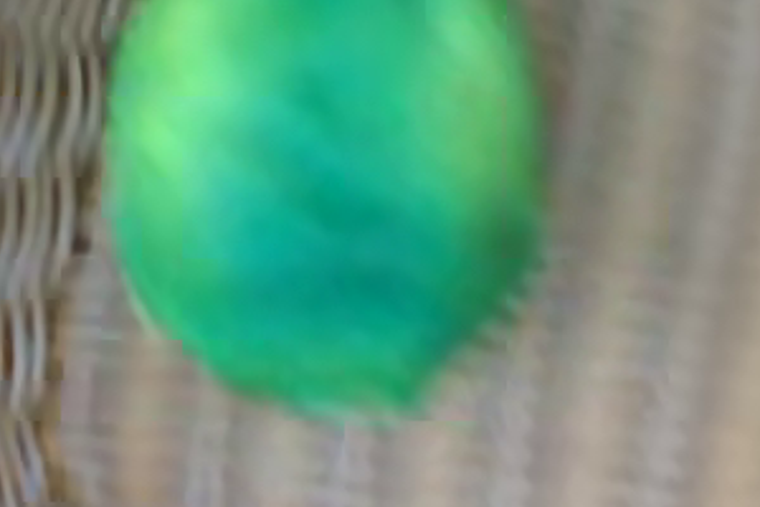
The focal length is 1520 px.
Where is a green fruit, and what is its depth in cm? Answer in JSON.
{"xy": [325, 130], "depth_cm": 19.8}
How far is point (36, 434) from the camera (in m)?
0.257
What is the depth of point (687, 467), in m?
0.250
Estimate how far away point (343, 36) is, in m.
0.199
